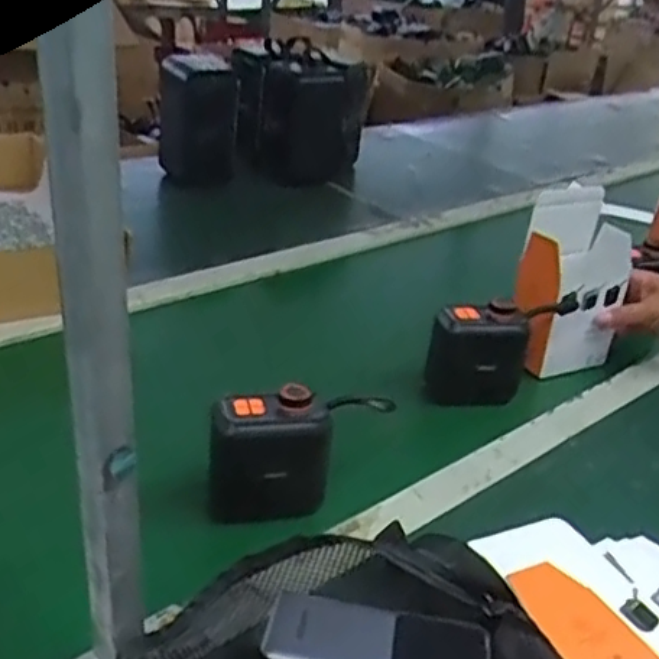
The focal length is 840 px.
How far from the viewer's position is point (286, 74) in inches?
50.58

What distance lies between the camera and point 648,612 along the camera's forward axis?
565 mm

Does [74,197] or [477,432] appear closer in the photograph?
[74,197]

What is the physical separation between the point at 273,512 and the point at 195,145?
727mm

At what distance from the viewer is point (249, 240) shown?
1.272 m

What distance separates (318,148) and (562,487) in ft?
2.537

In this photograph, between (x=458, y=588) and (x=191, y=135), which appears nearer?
(x=458, y=588)

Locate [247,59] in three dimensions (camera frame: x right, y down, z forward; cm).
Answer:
(-12.6, -41.5, 129.6)

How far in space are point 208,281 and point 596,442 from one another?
49.6cm

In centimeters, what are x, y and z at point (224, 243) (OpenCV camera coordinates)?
(-15.9, -13.1, 127.7)

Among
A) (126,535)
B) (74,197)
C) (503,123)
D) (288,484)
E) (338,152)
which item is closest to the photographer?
(74,197)

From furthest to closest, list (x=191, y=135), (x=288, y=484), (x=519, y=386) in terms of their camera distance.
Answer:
(x=191, y=135) → (x=519, y=386) → (x=288, y=484)

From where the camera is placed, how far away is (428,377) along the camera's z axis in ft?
2.688

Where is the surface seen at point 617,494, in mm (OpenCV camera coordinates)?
(256, 147, 741)

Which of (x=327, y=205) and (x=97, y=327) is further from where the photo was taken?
(x=327, y=205)

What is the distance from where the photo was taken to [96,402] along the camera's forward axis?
40.6cm

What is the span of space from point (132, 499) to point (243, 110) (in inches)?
39.10

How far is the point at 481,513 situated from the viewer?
0.683 metres

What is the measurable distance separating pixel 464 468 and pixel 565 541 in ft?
0.418

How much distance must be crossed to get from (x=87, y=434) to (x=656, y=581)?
410 millimetres

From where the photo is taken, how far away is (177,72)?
3.981 feet

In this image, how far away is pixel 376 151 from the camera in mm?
1538

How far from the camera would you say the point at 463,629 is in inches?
19.74
